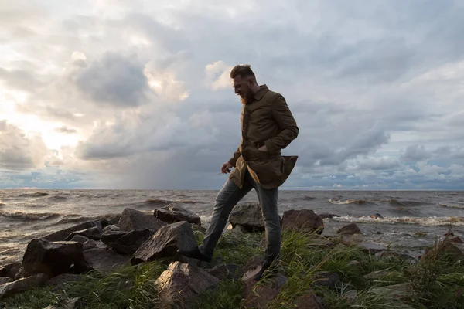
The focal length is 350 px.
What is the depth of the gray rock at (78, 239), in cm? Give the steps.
Edge pixels: (72, 237), (88, 240)
True size ≈ 34.3 cm
Apparent size = √((88 − 72)² + (240 − 237)²) = 16 px
Distance from the camera = focal length × true size / apparent size = 350 × 34.3 / 16 = 750.3 cm
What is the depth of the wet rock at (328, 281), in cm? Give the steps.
Edge pixels: (314, 281), (340, 281)
True size ≈ 32.4 cm
Apparent size = 340 − 314 = 26 px
Distance from the camera = focal length × true size / apparent size = 350 × 32.4 / 26 = 436.2 cm
